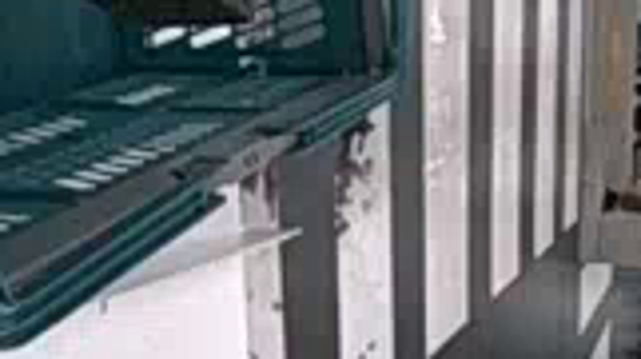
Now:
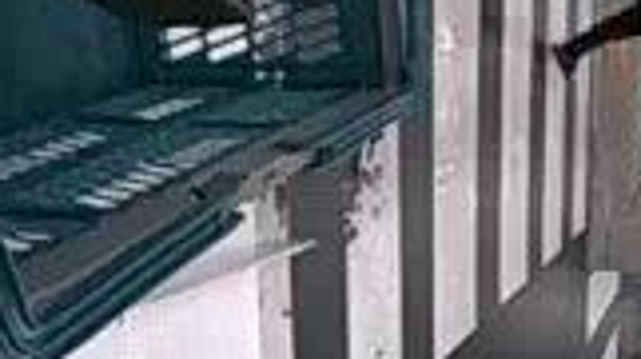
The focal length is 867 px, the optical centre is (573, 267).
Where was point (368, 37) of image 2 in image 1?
[351, 22]
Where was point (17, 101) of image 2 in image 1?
out of view
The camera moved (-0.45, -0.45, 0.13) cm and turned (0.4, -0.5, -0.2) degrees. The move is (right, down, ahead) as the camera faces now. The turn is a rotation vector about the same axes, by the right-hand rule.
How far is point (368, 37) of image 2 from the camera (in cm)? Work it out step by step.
Same point in image 1: (351, 22)
Lens distortion: small
With the camera's turn undone = (351, 22) rotated by (-0.4, 0.5, 0.2) degrees = (360, 28)
Disparity in y = 28 - 37 = -9 px, too small to triangulate
Depth by eye: about 43.9 cm
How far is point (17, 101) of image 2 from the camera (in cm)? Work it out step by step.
Same point in image 1: out of view, so can't triangulate
Depth by eye: about 38.9 cm
